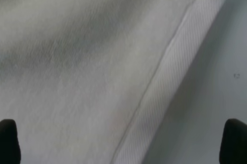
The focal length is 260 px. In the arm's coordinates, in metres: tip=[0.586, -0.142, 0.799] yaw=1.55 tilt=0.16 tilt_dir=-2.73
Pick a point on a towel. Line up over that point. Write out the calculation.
Towel: at (66, 65)
Where the gripper would land: (120, 77)
Gap right in the image: about -0.041 m
Gap up in the image: about 0.008 m
Image right, in the arm's axes = (cos(yaw), sin(yaw)) = (cos(1.55), sin(1.55)) = (0.021, 1.000)
Image up, in the arm's axes = (-sin(yaw), cos(yaw)) = (-1.000, 0.021)
Move = gap right * image right + gap up * image up = -0.041 * (0.021, 1.000) + 0.008 * (-1.000, 0.021) = (-0.009, -0.041) m
Target = tip + move = (0.586, -0.142) + (-0.009, -0.041) = (0.577, -0.183) m
Distance to move = sqrt((-0.009)^2 + (-0.041)^2) = 0.042 m
Lined up before the move (within 0.02 m)? 0.042 >= 0.02, so no
